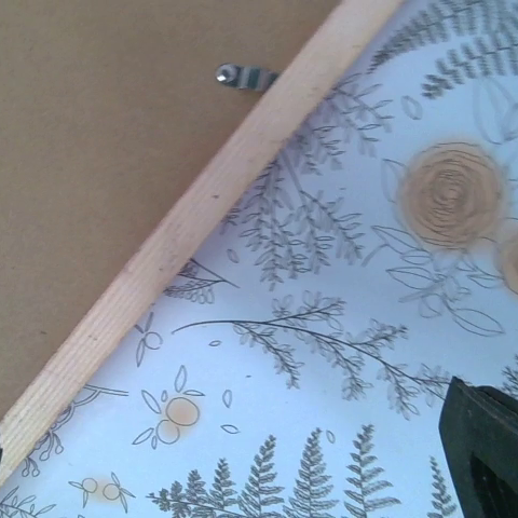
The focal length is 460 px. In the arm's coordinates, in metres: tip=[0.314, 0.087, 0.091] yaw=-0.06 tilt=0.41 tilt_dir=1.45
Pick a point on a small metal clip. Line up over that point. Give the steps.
Small metal clip: at (245, 78)
Where the gripper would land: (215, 345)
Offset right in the picture ≈ 0.012 m
Offset up in the picture ≈ 0.099 m
Picture right, in the arm's axes = (cos(yaw), sin(yaw)) = (cos(-0.06), sin(-0.06)) = (0.998, -0.060)
Picture up, in the arm's axes = (-sin(yaw), cos(yaw)) = (0.060, 0.998)
Move = offset right × picture right + offset up × picture up = 0.012 × (0.998, -0.060) + 0.099 × (0.060, 0.998) = (0.018, 0.098) m
Target = tip + move = (0.314, 0.087) + (0.018, 0.098) = (0.332, 0.185) m
Distance to move = √(0.018² + 0.098²) = 0.100 m
Already lined up (within 0.02 m)? 0.100 ≥ 0.02, so no
